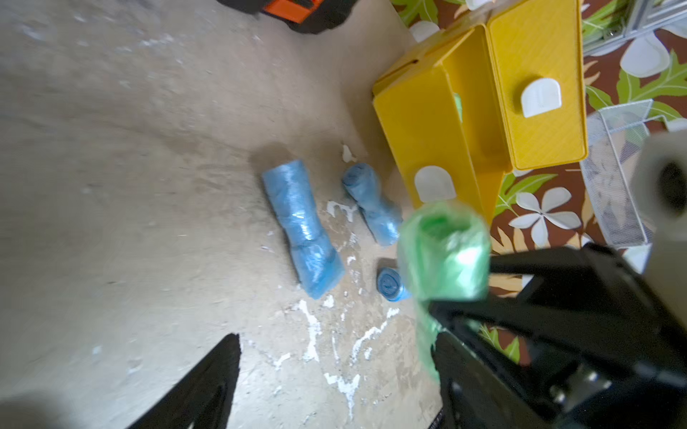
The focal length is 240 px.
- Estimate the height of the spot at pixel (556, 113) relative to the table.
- It's 202 millimeters up.
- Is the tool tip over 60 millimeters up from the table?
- Yes.
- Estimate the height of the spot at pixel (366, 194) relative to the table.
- Its height is 30 millimeters.
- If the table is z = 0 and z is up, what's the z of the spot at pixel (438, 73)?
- It's 128 millimeters up.
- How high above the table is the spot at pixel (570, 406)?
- Its height is 178 millimeters.
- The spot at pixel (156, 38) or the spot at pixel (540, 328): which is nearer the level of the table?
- It's the spot at pixel (156, 38).
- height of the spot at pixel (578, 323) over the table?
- It's 185 millimeters up.
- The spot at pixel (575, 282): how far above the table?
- Its height is 188 millimeters.
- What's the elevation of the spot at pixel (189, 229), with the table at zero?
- Its height is 0 millimeters.
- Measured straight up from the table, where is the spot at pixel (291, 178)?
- It's 34 millimeters up.
